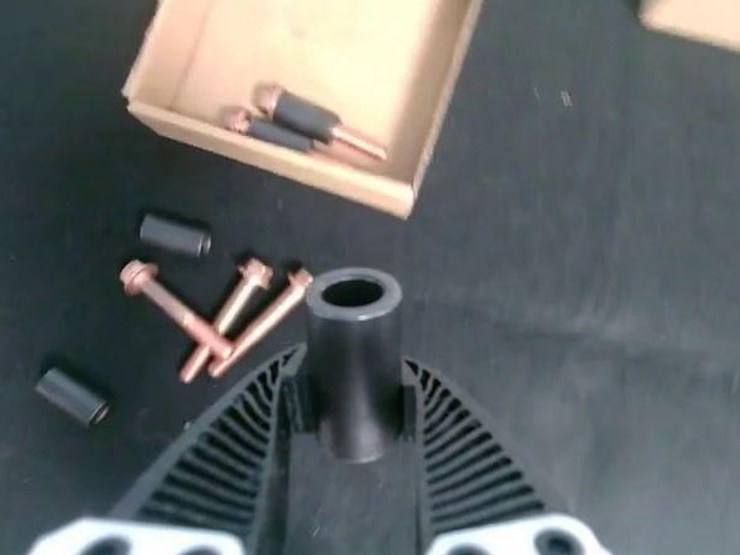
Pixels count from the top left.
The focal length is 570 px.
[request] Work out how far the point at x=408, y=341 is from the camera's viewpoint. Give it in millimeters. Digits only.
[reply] 325
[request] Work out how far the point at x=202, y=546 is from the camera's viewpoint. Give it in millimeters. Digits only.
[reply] 73
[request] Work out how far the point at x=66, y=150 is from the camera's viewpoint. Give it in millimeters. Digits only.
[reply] 339
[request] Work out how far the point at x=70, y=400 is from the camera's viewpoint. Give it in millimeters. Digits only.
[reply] 315
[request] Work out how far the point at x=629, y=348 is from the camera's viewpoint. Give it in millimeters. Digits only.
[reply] 325
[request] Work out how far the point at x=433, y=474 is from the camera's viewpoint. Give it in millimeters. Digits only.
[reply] 94
